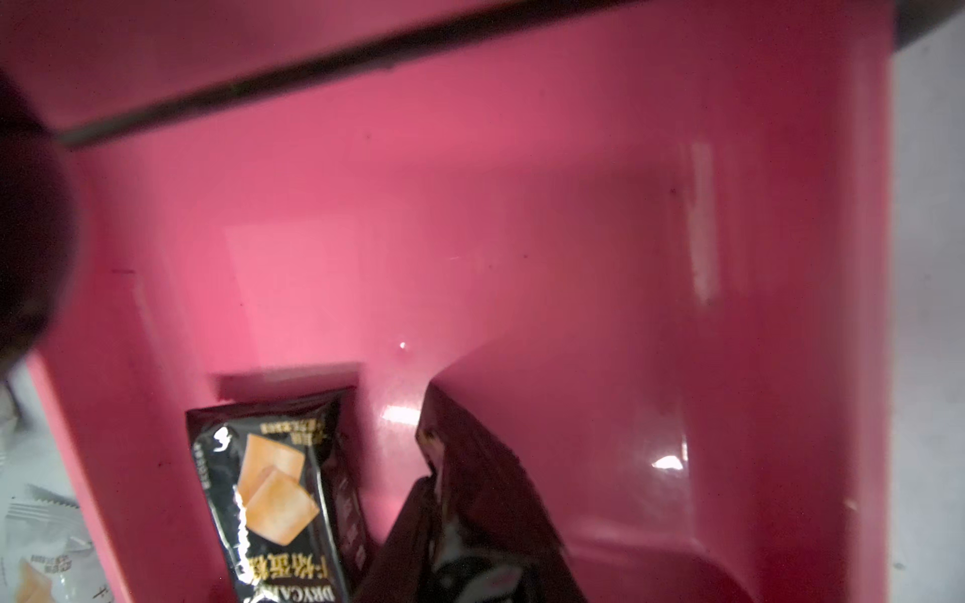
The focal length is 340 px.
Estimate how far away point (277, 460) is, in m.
0.10
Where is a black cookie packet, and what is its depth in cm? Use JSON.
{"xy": [266, 450], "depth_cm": 10.3}
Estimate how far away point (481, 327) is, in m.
0.10
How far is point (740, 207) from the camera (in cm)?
8.3
